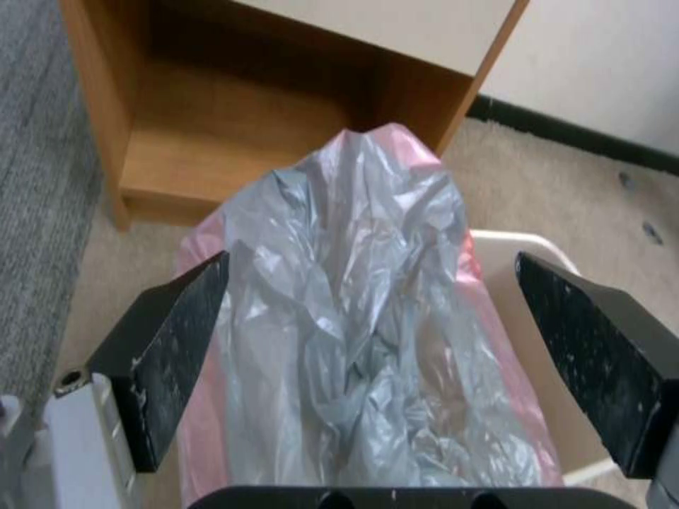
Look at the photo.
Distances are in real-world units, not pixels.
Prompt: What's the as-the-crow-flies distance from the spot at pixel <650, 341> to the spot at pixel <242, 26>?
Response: 66.3 centimetres

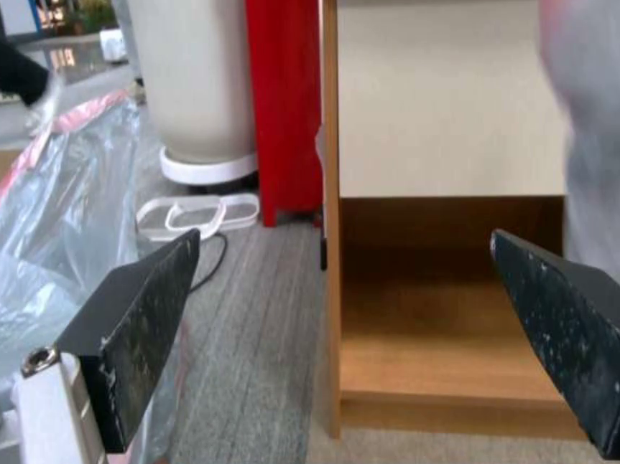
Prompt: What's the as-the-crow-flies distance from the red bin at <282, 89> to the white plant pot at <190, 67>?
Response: 26.3 centimetres

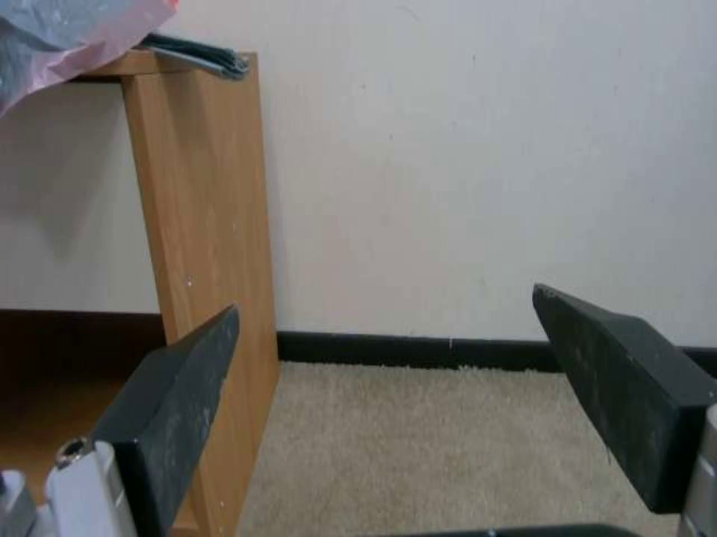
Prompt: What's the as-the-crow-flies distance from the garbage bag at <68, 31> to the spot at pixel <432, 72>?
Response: 52.3 centimetres

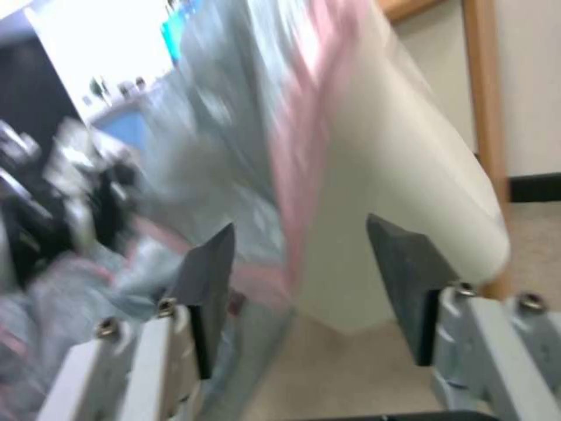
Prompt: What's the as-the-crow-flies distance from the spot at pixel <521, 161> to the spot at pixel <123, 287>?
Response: 106.3 centimetres

